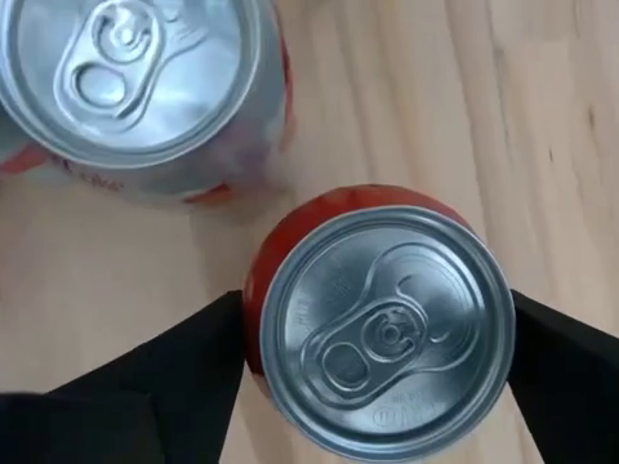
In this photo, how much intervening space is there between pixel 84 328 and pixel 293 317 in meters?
0.16

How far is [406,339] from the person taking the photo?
0.09 metres

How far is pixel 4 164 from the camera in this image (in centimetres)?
15.7

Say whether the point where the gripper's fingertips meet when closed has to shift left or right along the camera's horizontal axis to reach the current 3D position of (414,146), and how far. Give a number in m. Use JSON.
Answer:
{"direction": "right", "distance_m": 0.036}

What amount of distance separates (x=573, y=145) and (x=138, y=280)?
0.23 meters

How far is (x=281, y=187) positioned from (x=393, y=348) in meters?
0.13

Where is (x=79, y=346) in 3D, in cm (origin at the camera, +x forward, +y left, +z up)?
(20.7, 11.1, -5.5)

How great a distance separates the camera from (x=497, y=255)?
0.21 metres

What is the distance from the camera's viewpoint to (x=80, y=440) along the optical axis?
1.86 inches

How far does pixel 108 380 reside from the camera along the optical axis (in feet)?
0.20

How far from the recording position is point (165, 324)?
20.7 cm

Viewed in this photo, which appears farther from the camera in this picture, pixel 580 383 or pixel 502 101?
pixel 502 101

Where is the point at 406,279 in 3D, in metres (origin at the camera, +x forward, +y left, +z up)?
(0.088, -0.021, -0.010)

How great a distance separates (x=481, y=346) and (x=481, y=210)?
0.14 m

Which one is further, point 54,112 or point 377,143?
point 377,143

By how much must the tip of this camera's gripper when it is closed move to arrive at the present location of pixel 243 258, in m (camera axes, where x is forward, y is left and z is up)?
(0.098, 0.049, 0.006)

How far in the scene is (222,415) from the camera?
87 millimetres

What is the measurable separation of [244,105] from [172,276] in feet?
0.45

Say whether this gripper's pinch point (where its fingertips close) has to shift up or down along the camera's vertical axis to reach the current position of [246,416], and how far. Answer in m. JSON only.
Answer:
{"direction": "down", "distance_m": 0.073}

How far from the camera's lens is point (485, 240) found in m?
0.21

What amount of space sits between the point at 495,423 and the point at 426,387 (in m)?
0.15

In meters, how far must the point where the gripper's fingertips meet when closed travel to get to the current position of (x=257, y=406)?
0.13

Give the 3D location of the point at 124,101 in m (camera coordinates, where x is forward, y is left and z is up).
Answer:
(0.086, 0.037, 0.027)

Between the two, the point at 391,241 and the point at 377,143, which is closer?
the point at 391,241

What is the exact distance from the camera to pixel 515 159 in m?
0.21
